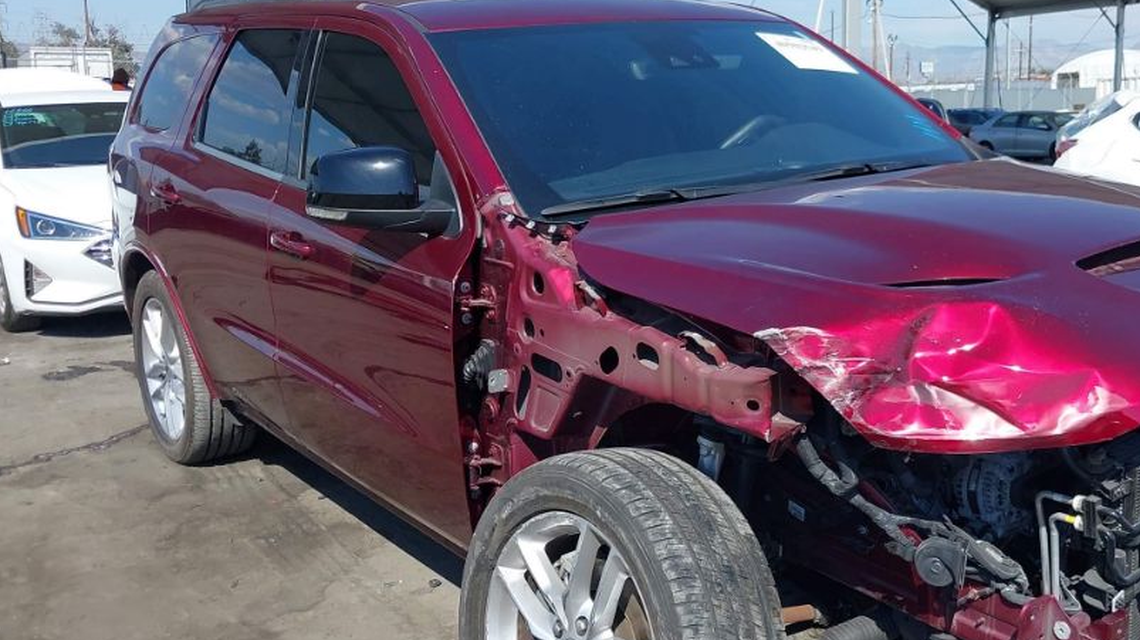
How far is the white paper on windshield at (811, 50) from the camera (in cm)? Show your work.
Opposite edges: (756, 33), (854, 72)
Real size: about 36.7 cm
Apparent size = sqrt((854 - 756)^2 + (72 - 33)^2) = 105 px
Focal length: about 1220 px
Distance = focal length * real size / apparent size = 1220 * 36.7 / 105 = 426.4 cm
